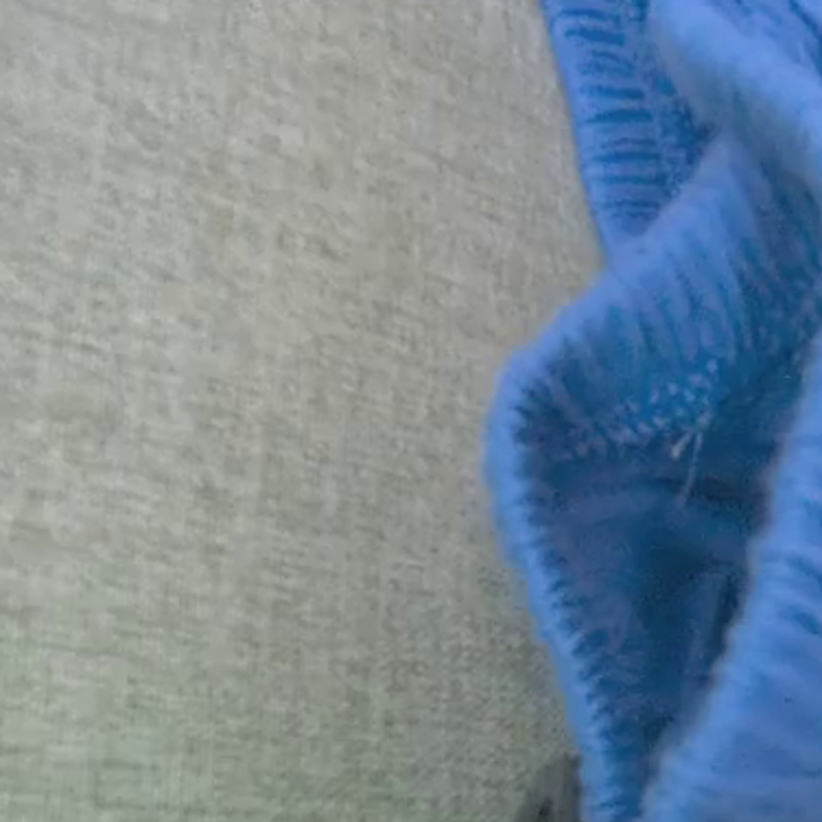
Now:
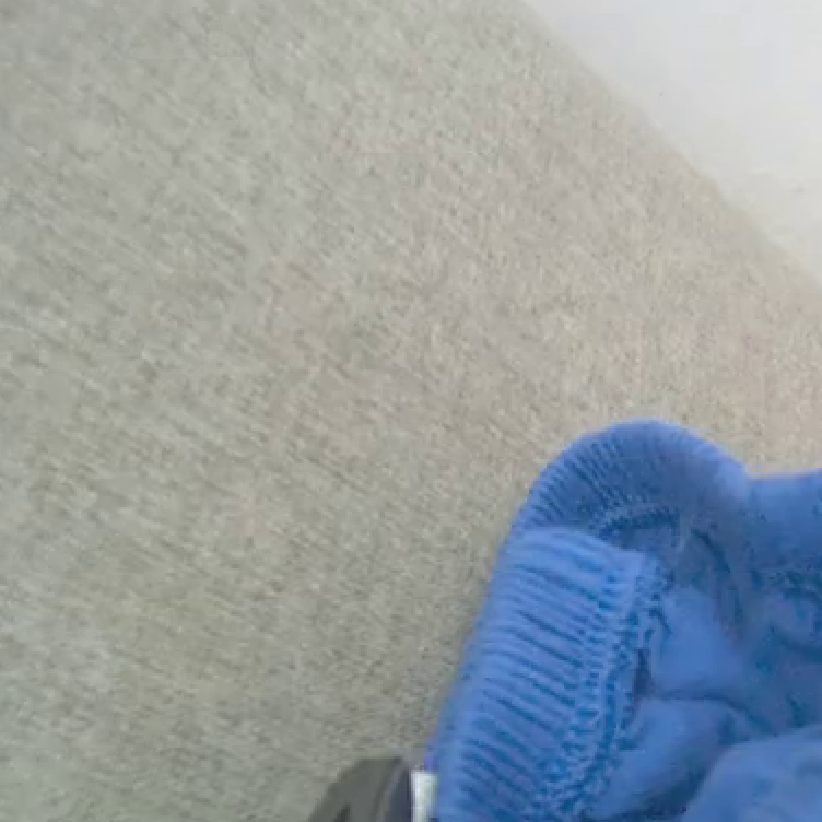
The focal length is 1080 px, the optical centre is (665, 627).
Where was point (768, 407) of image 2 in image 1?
out of view
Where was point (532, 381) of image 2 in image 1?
out of view
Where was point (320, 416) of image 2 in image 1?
out of view
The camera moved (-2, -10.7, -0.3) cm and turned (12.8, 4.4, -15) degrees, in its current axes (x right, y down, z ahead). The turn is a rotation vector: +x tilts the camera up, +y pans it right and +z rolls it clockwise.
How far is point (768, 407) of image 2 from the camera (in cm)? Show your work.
Match in image 1: out of view, so can't triangulate
Estimated depth ≈ 23.7 cm
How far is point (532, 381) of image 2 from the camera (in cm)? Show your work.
Match in image 1: out of view, so can't triangulate
Estimated depth ≈ 18.7 cm
